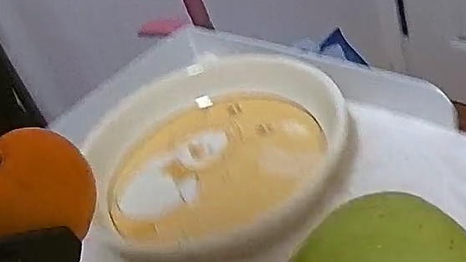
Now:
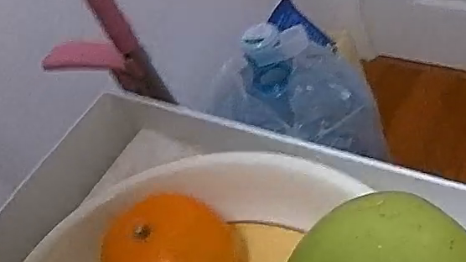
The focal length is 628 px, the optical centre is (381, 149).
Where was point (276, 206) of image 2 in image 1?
[272, 84]
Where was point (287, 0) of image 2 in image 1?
[338, 32]
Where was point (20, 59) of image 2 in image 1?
[114, 41]
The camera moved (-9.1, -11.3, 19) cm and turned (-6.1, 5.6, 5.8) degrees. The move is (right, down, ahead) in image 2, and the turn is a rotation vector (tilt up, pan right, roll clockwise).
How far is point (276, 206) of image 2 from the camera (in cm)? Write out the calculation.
In image 1: (272, 84)
Lens distortion: small
Without the rotation = (272, 84) rotated by (6.1, -5.6, -5.8) degrees = (195, 28)
Disparity in y = 28 - 206 = -178 px
Pixels from centre = 28 - 149 = -121 px
Depth = (focal length * move down - pixels from centre * move ahead) / disparity = (628 * (-11.3) - (-121) * 19) / (-178) = (-7096.4 - (-2299)) / (-178) = -4797.4 / (-178) = 27.0 cm
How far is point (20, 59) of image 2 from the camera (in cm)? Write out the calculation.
In image 1: (114, 41)
Lens distortion: too large to triangulate
Depth ≈ 71.6 cm
